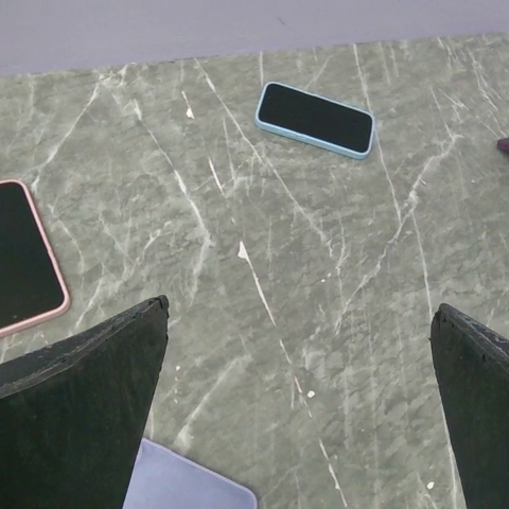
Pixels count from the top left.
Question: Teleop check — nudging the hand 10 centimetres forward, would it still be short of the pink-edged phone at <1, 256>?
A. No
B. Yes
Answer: B

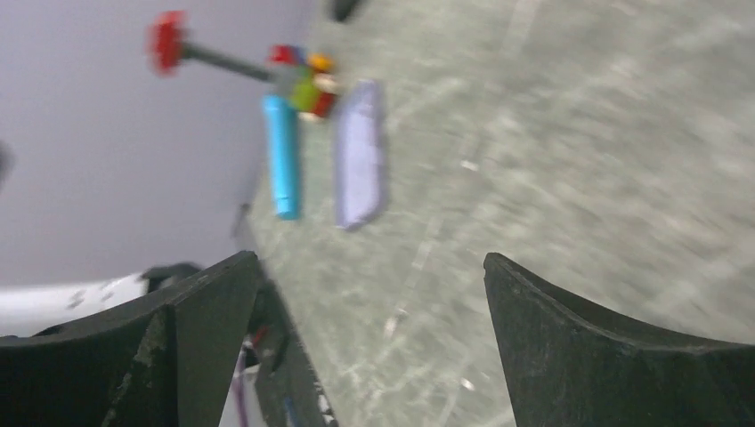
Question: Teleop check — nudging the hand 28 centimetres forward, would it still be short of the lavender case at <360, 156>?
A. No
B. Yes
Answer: A

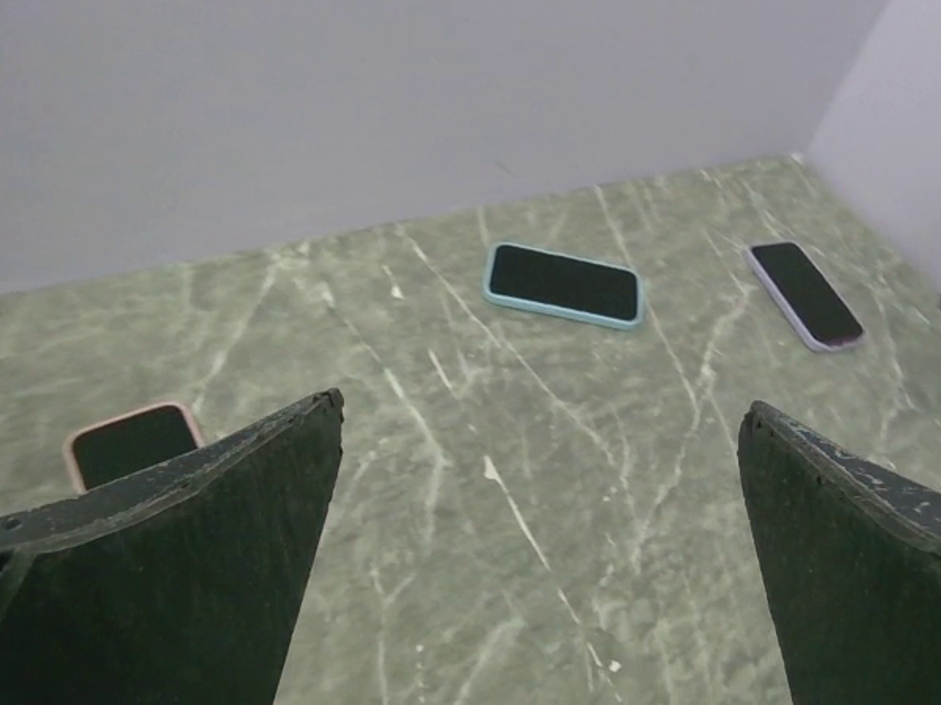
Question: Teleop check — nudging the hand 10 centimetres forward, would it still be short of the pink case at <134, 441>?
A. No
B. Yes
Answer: B

